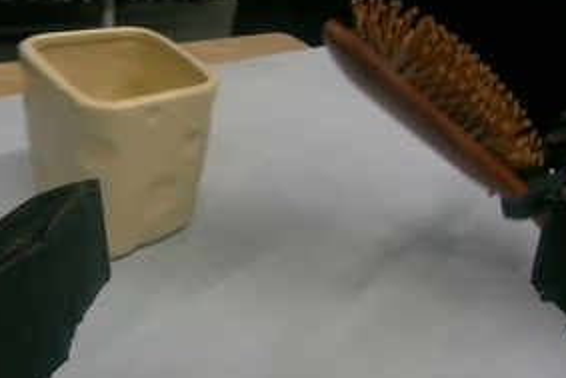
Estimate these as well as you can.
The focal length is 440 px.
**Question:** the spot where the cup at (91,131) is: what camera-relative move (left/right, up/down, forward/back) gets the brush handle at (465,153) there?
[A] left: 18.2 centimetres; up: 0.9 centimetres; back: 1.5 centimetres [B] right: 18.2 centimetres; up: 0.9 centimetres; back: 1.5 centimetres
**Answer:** A

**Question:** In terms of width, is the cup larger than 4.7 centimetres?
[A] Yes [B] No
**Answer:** A

